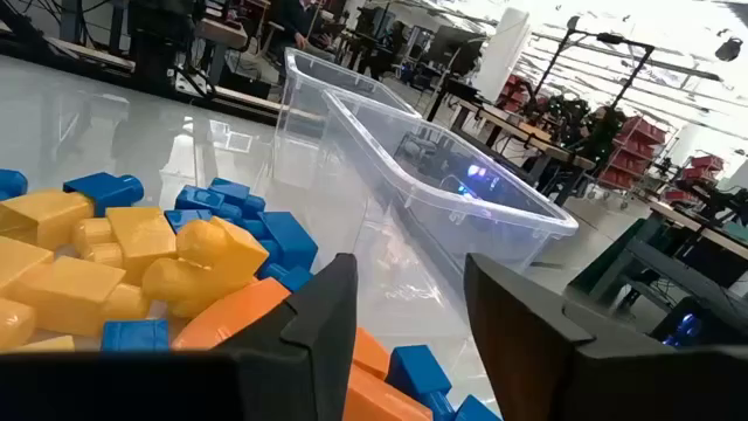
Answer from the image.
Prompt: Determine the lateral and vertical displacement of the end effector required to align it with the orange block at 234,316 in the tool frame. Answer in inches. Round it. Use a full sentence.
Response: In the gripper frame, pointing the fingers straight at the orange block at 234,316 calls for a shift of 4 in left and 4 in down.

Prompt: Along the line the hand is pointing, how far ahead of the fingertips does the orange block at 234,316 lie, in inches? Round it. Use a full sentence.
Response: Measured along the approach axis, the fingertips are short of the orange block at 234,316 by 4 in.

